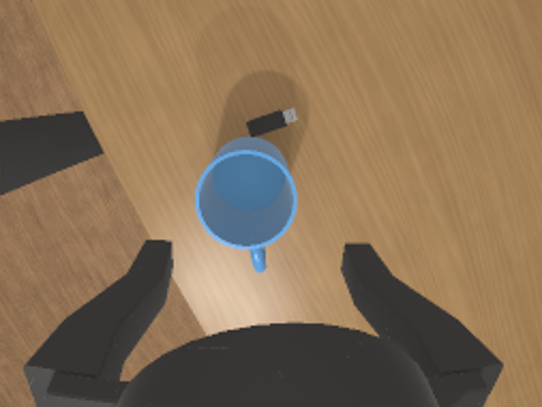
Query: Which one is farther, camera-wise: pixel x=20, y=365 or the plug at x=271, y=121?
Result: pixel x=20, y=365
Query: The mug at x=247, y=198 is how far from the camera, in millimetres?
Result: 441 mm
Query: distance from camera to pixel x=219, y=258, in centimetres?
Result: 46.0 cm
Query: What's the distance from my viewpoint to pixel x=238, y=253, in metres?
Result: 0.459 m
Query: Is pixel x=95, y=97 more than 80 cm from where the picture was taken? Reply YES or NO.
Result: NO
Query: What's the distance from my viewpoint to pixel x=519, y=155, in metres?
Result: 0.442 m
